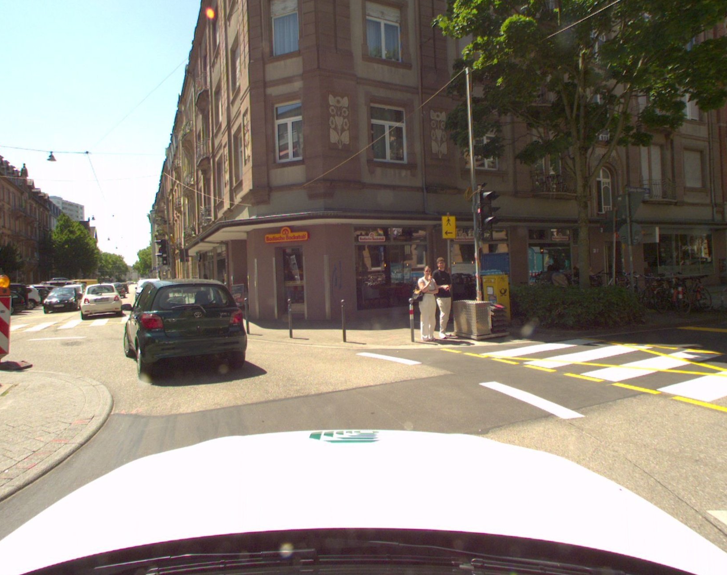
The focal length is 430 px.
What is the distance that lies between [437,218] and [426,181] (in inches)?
74.6

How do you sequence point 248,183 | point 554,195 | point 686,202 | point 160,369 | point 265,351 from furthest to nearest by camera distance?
point 686,202 → point 554,195 → point 248,183 → point 265,351 → point 160,369

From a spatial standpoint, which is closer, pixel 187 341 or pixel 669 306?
pixel 187 341

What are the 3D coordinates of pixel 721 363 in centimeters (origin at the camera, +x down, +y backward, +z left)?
(108, -665, -517)

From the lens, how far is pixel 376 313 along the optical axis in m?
14.5

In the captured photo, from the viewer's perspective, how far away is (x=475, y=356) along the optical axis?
25.7ft

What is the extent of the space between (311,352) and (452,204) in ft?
31.7

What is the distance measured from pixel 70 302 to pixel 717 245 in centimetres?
3662

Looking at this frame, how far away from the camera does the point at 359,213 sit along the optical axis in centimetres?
1422

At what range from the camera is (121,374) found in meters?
6.75

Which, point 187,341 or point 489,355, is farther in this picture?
point 489,355

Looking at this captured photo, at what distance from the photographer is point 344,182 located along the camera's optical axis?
45.6ft

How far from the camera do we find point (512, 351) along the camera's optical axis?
8196 millimetres

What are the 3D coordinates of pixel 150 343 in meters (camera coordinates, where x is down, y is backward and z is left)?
(0.87, -6.56, 3.35)

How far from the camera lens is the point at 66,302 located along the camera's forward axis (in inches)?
964

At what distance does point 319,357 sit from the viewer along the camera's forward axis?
7.98 m

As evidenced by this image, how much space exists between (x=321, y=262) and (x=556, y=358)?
7825mm

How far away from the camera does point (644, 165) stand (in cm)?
2187

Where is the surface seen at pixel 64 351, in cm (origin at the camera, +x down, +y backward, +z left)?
(142, -942, 682)

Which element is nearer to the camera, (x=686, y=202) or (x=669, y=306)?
(x=669, y=306)

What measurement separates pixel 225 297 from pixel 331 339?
3.35 m

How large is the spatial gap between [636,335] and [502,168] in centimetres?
937

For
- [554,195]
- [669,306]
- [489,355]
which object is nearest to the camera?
[489,355]
